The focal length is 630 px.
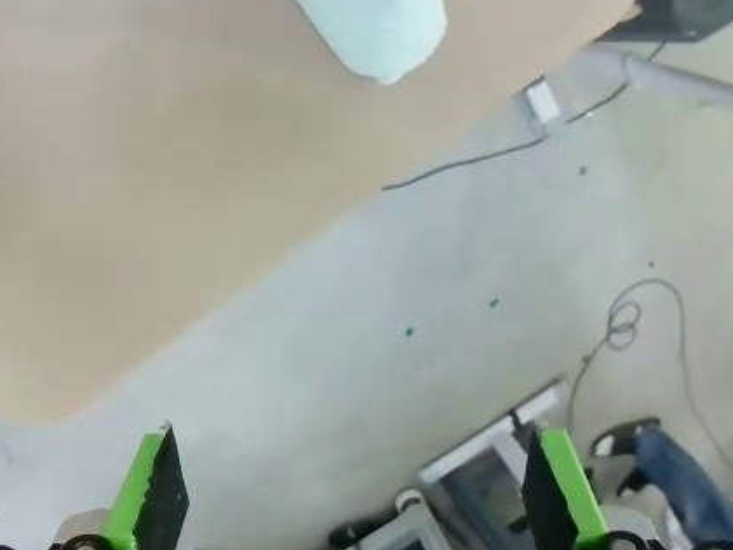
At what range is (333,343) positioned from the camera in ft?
4.999

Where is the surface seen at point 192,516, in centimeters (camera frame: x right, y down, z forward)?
(-48.2, 67.6, 163.6)

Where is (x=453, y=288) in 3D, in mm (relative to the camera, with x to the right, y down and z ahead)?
(216, 32, 1556)

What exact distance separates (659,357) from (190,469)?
149.0cm

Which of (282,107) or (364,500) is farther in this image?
(364,500)

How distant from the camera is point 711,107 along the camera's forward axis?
1582mm

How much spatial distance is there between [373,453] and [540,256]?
2.309 ft

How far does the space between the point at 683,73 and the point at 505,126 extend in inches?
24.07

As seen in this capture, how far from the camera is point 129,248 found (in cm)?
39.6

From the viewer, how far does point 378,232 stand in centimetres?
143.4

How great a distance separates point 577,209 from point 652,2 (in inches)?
25.61

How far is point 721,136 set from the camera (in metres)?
1.635

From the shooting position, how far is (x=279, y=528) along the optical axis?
174.4 centimetres

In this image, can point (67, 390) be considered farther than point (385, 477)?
No

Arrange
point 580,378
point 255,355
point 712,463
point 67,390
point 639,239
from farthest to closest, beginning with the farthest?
point 712,463 → point 580,378 → point 639,239 → point 255,355 → point 67,390

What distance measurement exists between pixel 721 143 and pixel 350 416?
133.3 centimetres

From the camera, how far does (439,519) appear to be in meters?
1.862

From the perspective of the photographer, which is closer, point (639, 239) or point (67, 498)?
point (67, 498)

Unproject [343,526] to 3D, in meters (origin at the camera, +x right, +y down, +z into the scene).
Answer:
(-0.064, 0.763, 1.816)

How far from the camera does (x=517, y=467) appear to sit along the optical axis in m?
1.747

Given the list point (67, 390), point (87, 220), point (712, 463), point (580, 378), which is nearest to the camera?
point (87, 220)

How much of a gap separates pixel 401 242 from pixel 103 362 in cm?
107.9

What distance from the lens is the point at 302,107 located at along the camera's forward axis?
1.280ft
